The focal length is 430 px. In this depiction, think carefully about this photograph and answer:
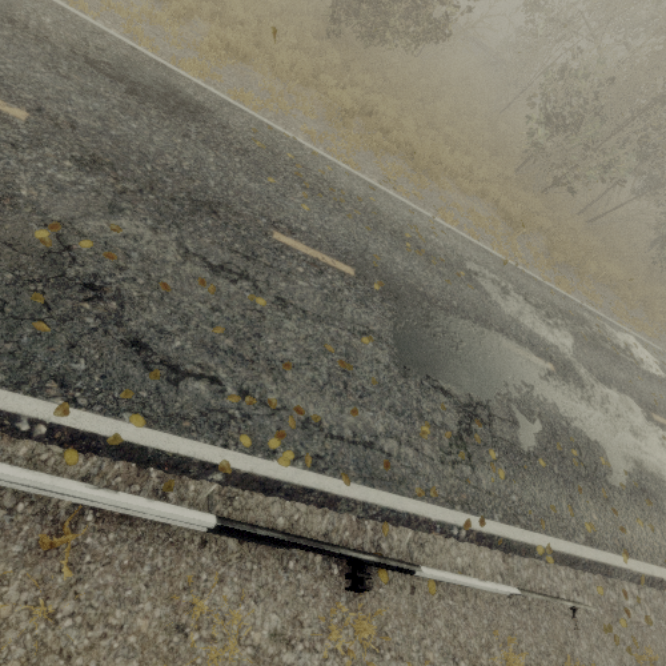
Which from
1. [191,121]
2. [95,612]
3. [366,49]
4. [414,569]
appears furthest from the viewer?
[366,49]

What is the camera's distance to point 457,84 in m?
20.2

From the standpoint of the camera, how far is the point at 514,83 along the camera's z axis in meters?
27.3

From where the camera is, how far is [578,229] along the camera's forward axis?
17.2 meters

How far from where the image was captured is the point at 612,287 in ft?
52.0

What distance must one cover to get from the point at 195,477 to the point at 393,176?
9237 mm

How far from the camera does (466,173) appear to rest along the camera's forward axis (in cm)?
1369

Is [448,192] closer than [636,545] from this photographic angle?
No

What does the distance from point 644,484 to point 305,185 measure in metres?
8.65

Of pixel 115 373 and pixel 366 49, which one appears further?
pixel 366 49

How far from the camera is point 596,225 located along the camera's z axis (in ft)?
63.4

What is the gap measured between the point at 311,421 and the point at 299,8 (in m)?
14.6

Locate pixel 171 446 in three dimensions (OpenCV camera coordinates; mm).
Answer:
(-1596, 1121, 4091)

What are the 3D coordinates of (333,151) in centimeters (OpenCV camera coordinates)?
(-1, -420, 993)

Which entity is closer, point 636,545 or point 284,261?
point 284,261

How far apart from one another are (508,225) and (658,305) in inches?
343

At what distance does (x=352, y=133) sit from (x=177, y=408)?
30.3ft

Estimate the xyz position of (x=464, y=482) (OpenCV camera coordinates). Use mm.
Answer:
(1795, 2074, 5957)

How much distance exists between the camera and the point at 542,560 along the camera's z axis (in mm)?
6127

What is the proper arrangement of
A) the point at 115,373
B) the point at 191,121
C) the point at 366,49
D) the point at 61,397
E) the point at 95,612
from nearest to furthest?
1. the point at 95,612
2. the point at 61,397
3. the point at 115,373
4. the point at 191,121
5. the point at 366,49

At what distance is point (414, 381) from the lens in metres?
6.51

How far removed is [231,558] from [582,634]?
16.6 feet

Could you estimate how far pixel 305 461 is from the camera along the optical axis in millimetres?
4783
